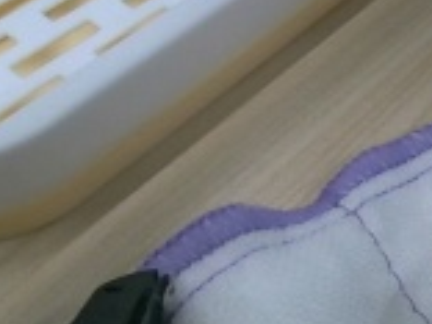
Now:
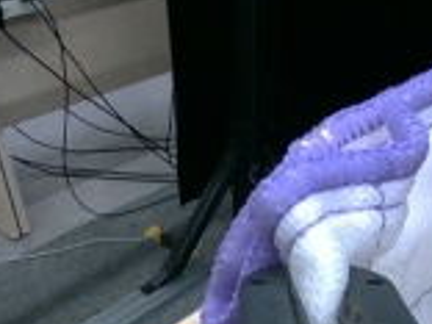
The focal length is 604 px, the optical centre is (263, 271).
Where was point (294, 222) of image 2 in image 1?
moved
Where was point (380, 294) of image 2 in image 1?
on the gripper
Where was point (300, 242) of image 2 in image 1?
moved
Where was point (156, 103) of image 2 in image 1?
out of view
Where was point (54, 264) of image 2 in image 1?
out of view
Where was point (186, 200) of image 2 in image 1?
out of view
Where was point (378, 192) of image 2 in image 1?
moved
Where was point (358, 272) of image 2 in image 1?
moved
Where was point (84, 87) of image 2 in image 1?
out of view
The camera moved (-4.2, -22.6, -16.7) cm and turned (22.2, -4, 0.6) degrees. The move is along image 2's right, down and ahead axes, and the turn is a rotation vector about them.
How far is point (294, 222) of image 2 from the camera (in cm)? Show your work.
In image 1: it moved, so can't triangulate
Depth: about 10.9 cm
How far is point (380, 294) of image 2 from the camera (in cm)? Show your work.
In image 1: it moves with the camera, so can't triangulate
Depth: about 9.7 cm
